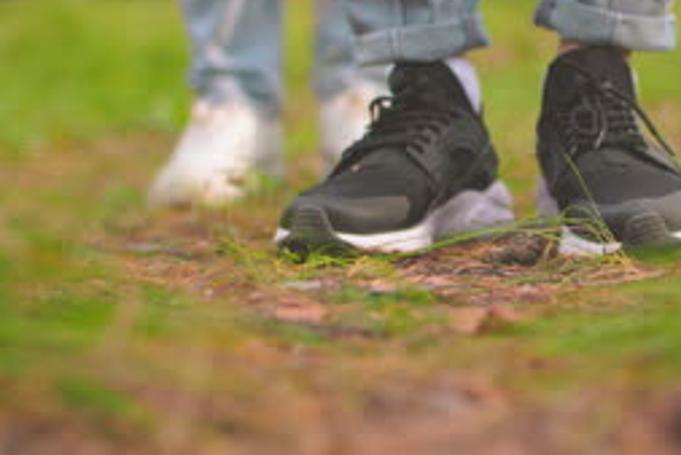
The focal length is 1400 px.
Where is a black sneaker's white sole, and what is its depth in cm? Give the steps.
Position in the image: (402, 240)
Edge pixels: (275, 243), (510, 211)
Span in pixels = √((510 − 275)² + (243 − 211)²) = 237 px
Real span ≈ 23.1 cm
Distance = focal length × real span / span in pixels = 1400 × 23.1 / 237 = 136.5 cm
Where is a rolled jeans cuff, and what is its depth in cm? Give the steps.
Position in the image: (606, 25)
Edge pixels: (534, 14), (676, 39)
Span in pixels = √((676 − 534)² + (39 − 14)²) = 144 px
Real span ≈ 14.1 cm
Distance = focal length × real span / span in pixels = 1400 × 14.1 / 144 = 137.1 cm
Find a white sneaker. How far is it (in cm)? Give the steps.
Position in the image: (219, 157)
Edge pixels: (149, 203), (278, 119)
Span in pixels = √((278 − 149)² + (203 − 119)²) = 154 px
Real span ≈ 18.7 cm
Distance = focal length × real span / span in pixels = 1400 × 18.7 / 154 = 170.0 cm
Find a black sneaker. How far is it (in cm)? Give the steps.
Position in the image: (405, 173)
Edge pixels: (294, 251), (480, 117)
Span in pixels = √((480 − 294)² + (251 − 117)²) = 229 px
Real span ≈ 22.2 cm
Distance = focal length × real span / span in pixels = 1400 × 22.2 / 229 = 135.7 cm
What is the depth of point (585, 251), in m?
1.24
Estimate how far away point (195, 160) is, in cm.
168.8
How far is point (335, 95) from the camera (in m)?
1.84
